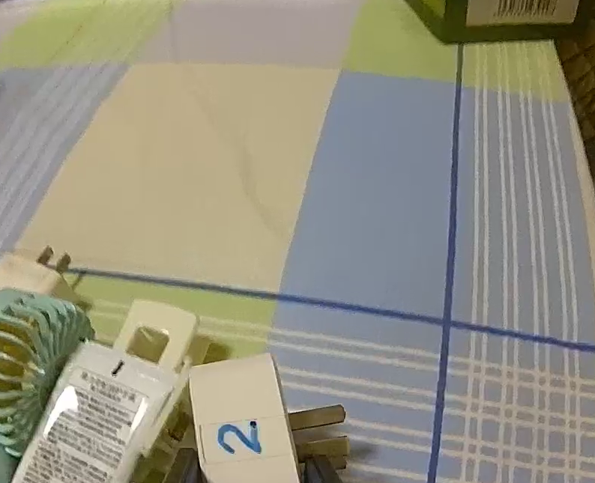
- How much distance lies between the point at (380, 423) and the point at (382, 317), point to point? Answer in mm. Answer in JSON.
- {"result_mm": 49}
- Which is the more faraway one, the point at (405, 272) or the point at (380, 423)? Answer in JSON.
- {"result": "point at (405, 272)"}
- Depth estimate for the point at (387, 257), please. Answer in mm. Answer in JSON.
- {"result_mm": 264}
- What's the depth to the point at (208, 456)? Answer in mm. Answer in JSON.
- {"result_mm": 129}
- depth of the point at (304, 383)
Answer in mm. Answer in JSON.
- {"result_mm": 227}
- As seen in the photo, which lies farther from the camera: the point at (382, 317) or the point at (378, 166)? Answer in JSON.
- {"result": "point at (378, 166)"}
